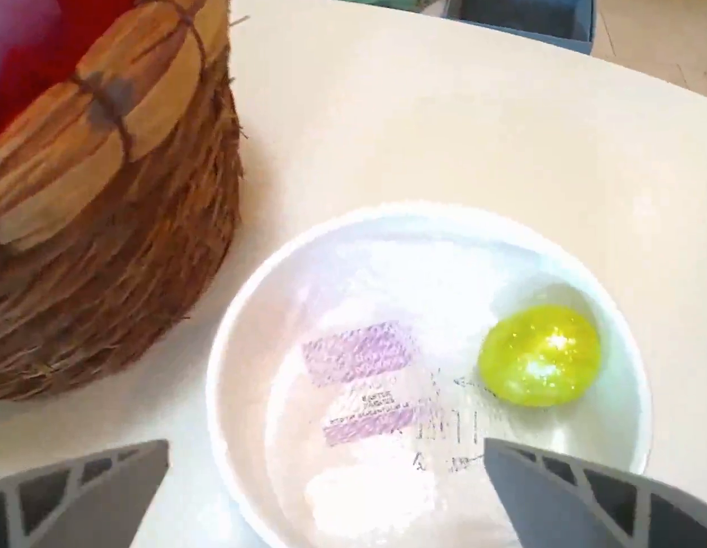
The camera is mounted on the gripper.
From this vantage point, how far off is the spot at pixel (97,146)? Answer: Close to 0.139 metres.
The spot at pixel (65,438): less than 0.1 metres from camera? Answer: Nope
